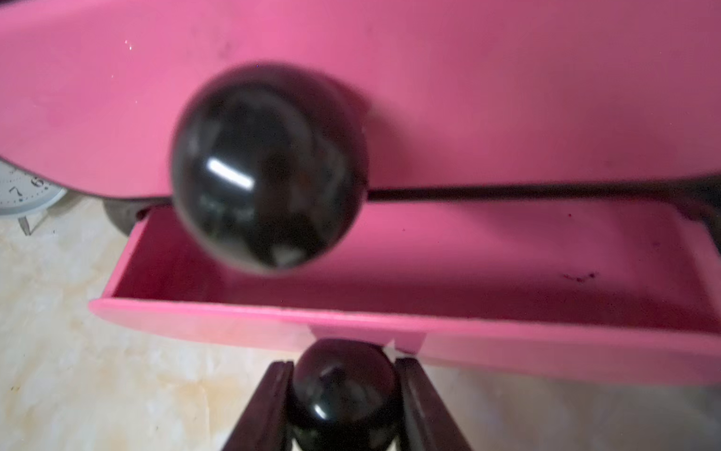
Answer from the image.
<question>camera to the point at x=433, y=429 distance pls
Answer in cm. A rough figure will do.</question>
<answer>Close to 7 cm.</answer>
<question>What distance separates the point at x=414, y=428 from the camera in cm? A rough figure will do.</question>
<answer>The camera is 8 cm from the point at x=414, y=428.</answer>
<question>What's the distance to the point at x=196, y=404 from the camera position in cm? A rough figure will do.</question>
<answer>Roughly 19 cm from the viewpoint.</answer>
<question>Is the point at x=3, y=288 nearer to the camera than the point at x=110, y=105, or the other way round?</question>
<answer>the point at x=110, y=105</answer>
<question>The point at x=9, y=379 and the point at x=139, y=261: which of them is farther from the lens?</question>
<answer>The point at x=9, y=379 is farther.</answer>
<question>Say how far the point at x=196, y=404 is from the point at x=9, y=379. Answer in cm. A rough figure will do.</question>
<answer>16 cm or so.</answer>
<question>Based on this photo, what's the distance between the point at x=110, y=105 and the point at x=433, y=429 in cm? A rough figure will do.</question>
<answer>Just about 9 cm.</answer>
